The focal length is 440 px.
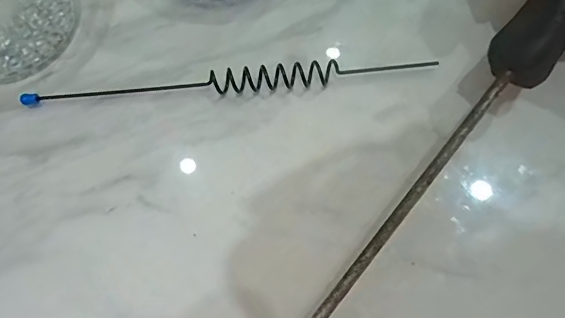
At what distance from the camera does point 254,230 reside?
18.8cm

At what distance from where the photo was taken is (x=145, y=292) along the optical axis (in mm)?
183

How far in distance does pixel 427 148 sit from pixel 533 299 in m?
0.072

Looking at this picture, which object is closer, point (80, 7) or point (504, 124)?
point (504, 124)

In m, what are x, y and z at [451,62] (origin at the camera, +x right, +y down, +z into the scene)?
(0.080, -0.045, 0.208)

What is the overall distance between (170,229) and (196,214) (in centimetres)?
1.3

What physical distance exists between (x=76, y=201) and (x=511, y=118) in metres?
0.198

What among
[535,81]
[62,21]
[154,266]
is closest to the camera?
[535,81]

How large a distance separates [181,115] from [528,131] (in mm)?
157

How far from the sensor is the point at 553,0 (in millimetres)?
160

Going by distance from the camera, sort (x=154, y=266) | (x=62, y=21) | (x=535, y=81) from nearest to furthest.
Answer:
1. (x=535, y=81)
2. (x=154, y=266)
3. (x=62, y=21)

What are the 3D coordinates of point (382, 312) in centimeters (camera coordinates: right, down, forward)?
(4.0, 6.1, 17.5)

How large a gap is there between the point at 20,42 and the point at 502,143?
0.768 feet

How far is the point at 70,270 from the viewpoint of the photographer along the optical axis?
7.34 inches

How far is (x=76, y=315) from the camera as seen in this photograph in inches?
7.09

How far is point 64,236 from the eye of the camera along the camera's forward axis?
19.2 cm

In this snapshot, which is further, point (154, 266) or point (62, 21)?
point (62, 21)

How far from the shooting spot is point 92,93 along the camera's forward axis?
0.213 meters

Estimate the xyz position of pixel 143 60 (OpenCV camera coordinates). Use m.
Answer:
(-0.069, -0.049, 0.219)

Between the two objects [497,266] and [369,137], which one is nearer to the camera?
[497,266]

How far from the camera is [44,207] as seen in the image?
0.646 ft

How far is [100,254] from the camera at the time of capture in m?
0.189
